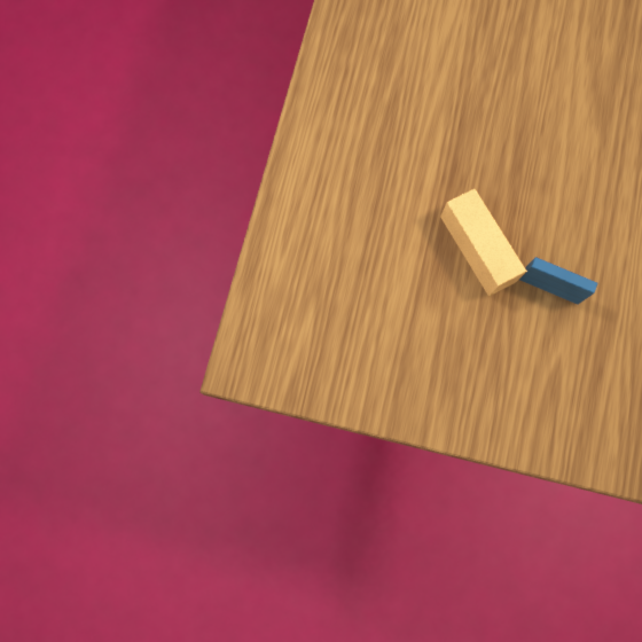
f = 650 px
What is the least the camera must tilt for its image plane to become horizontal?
14°
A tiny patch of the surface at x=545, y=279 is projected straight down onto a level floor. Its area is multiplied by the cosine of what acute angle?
89°
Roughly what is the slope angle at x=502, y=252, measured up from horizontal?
0°
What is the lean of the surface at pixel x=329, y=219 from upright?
90°
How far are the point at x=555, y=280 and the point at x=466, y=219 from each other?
12.3cm
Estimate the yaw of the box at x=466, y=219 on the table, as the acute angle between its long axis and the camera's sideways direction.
62°
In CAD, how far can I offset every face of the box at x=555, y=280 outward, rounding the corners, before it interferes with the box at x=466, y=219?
0.5cm
